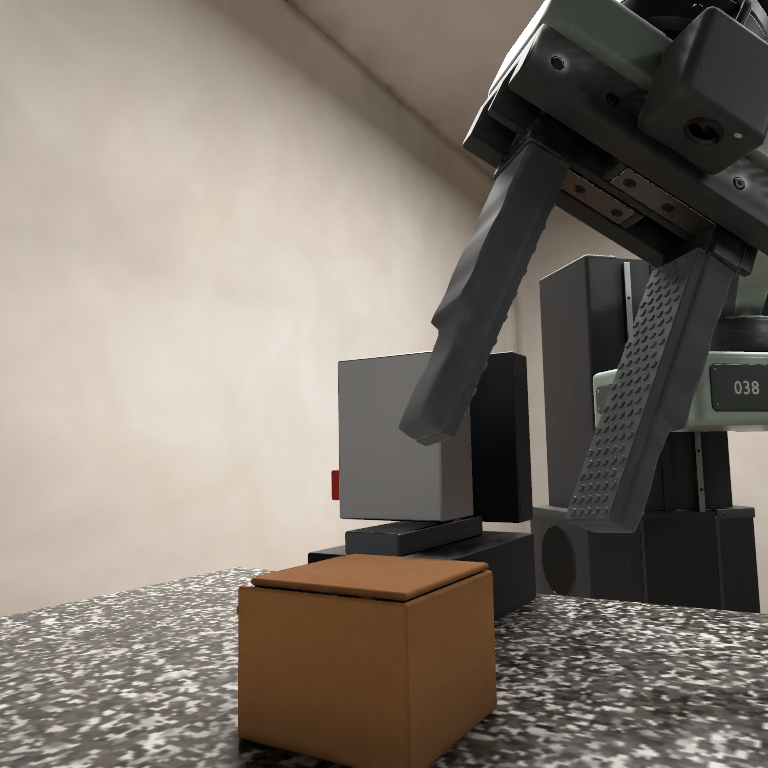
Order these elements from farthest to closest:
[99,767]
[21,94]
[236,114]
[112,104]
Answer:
[236,114] → [112,104] → [21,94] → [99,767]

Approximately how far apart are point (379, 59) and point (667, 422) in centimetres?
321.8

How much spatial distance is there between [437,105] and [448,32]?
0.604 meters

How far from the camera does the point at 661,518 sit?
3.407 feet

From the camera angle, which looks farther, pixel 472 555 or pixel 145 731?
pixel 472 555

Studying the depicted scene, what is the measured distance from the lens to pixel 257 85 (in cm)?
248.2

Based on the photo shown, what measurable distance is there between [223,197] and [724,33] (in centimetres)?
224.4

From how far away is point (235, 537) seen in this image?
7.298 feet

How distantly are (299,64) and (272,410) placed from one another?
139.3 centimetres

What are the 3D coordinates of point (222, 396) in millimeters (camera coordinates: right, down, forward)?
(-524, 41, 2219)

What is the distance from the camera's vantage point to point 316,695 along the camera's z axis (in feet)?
0.843

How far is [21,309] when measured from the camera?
165.9 cm

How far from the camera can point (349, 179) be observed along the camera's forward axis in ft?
9.740

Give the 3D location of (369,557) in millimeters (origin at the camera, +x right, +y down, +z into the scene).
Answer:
(-7, 84, 330)

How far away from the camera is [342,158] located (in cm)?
293.3

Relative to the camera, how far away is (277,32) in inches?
102.59

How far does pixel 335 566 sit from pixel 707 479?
37.12 inches

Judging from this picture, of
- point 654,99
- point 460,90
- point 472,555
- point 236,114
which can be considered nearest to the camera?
point 654,99

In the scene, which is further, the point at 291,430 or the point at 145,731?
the point at 291,430

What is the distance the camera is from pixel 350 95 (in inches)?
119.09

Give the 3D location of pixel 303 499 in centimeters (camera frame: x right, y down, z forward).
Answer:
(-29.9, 42.9, 254.0)

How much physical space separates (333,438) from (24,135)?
1497mm

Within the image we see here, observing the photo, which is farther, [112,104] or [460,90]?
[460,90]
